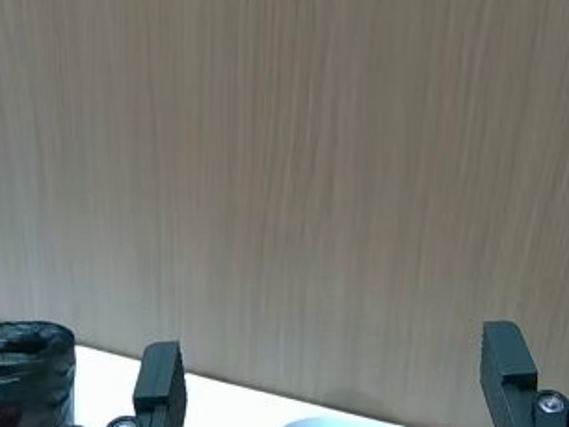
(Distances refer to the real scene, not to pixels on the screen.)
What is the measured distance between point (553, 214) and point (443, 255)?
7.2 cm

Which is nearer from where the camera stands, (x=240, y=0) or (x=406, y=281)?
(x=240, y=0)

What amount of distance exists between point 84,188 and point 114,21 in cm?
12.7

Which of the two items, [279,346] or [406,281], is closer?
[406,281]

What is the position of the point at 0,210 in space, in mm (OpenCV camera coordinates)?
(-207, -3, 547)

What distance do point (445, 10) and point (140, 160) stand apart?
0.737 ft

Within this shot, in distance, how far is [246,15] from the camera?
41.4 cm

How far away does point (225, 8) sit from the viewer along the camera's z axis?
41.6 centimetres

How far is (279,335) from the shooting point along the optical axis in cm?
52.5

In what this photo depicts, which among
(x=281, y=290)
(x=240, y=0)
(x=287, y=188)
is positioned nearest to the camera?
(x=240, y=0)

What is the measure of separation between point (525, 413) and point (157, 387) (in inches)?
2.87

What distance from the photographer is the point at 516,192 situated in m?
0.413

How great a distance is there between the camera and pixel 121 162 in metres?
0.494

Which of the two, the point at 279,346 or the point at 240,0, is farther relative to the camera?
the point at 279,346

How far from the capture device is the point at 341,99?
1.378 feet

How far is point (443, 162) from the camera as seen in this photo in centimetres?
41.9

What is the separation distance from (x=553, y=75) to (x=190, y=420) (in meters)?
0.336

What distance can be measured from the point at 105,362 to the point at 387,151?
28.6 centimetres

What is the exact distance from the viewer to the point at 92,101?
47.8cm

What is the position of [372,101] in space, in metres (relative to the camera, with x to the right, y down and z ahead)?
(0.051, -0.065, 0.414)

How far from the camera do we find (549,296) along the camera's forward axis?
44.0 centimetres

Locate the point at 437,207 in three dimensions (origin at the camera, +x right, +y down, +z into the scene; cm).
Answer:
(9.1, -0.4, 43.4)

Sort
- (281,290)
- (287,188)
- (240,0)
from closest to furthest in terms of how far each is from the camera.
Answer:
(240,0) → (287,188) → (281,290)
